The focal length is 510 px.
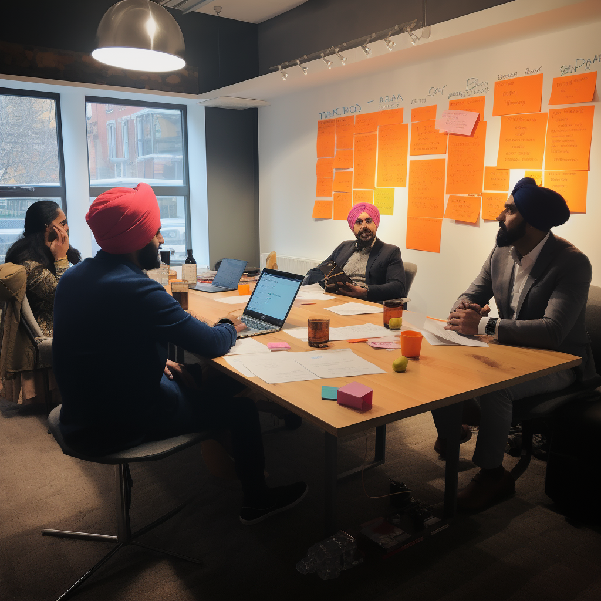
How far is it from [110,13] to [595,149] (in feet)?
8.57

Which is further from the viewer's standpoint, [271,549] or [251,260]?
[251,260]

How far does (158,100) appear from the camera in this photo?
5262 millimetres

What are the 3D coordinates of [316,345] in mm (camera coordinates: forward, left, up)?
(2006, -61, -178)

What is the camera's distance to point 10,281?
8.97ft

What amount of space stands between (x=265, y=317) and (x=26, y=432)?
1.64m

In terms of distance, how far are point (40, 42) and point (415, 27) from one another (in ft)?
10.2

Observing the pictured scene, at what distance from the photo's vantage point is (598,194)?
289 centimetres

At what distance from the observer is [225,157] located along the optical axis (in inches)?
216

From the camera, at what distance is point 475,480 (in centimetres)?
218

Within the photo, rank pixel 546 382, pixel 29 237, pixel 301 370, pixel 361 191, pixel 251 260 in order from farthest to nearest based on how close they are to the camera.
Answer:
pixel 251 260 → pixel 361 191 → pixel 29 237 → pixel 546 382 → pixel 301 370

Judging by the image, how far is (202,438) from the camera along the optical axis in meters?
1.74

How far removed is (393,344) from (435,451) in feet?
3.00

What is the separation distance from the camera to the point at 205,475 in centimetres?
242

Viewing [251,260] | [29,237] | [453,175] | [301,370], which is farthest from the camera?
[251,260]

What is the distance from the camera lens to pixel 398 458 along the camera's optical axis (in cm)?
258

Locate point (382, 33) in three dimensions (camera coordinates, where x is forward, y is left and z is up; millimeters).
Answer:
(3305, -532, 1721)

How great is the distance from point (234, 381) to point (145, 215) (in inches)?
32.5

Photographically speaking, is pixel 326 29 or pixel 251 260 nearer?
pixel 326 29

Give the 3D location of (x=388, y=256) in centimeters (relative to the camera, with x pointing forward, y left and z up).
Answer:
(354, -61, 31)

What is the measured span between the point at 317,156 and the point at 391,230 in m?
1.17

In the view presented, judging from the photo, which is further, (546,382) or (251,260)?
(251,260)

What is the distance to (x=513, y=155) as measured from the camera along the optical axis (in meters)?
3.25
